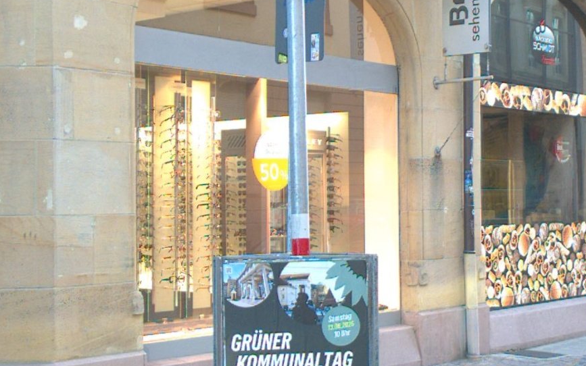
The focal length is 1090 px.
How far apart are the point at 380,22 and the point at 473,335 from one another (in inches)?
114

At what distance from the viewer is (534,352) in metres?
10.4

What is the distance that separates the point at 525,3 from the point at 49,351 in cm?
713

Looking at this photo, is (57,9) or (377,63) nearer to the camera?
(57,9)

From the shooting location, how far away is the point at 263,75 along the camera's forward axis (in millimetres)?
8496

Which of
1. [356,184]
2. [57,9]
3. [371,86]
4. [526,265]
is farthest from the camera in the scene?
[526,265]

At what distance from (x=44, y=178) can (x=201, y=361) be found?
1.75 metres

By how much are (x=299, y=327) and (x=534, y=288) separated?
731 centimetres

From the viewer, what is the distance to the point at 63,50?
22.5 ft

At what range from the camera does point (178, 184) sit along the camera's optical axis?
841cm

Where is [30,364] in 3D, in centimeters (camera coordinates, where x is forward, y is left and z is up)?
(682, 160, -106)

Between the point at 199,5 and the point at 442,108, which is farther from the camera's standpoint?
the point at 199,5

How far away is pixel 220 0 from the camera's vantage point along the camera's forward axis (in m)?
11.4

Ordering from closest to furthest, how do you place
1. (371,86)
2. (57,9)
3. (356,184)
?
(57,9), (371,86), (356,184)

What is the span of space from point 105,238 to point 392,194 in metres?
3.56

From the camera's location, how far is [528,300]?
37.1ft

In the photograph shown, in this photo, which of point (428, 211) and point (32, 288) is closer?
point (32, 288)

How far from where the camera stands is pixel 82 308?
22.9 ft

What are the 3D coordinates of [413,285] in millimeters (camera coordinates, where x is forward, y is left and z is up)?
(9701, -1079, -874)

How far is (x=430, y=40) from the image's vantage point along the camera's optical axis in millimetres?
9736

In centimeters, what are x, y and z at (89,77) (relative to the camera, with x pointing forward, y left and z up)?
(707, 129, 64)

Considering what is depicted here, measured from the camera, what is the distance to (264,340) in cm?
451

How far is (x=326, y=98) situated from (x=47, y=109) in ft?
13.9
